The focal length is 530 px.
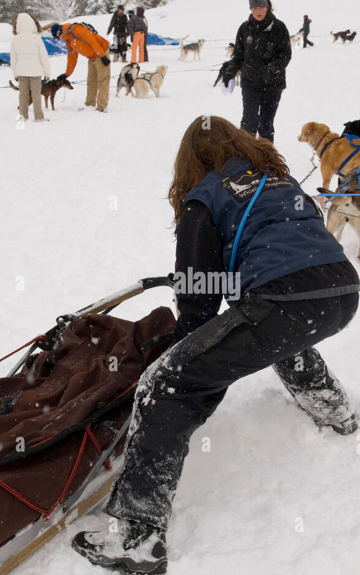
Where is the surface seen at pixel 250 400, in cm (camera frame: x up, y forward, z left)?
(-57, 266, -35)

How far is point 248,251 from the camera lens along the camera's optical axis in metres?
1.74

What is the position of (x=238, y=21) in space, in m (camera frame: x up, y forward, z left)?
(11.60, 23.91, -2.58)

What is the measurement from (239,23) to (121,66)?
9851 millimetres

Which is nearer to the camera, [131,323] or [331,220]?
[131,323]

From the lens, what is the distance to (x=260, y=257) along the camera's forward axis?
1706 millimetres

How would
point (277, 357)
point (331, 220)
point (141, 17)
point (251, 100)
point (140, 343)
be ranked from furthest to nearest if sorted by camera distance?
1. point (141, 17)
2. point (251, 100)
3. point (331, 220)
4. point (140, 343)
5. point (277, 357)

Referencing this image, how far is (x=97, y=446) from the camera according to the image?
1.93m

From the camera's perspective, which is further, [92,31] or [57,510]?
[92,31]

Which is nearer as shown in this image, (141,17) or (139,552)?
(139,552)

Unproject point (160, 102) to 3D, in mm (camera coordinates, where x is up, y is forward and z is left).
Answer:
(3791, 11231, 382)

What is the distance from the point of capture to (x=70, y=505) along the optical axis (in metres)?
1.89

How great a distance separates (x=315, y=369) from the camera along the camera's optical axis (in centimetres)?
220

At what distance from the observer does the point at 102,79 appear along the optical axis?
9523 mm

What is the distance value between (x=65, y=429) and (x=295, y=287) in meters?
0.93

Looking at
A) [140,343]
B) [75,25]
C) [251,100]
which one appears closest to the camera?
[140,343]

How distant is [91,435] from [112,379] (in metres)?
0.25

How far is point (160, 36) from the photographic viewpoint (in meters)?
21.8

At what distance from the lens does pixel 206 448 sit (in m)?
2.38

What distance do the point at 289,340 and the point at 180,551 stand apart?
877mm

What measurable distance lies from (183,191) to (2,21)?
3429 centimetres

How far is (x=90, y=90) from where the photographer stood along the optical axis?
10.0 m

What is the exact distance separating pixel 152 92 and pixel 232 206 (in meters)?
11.9
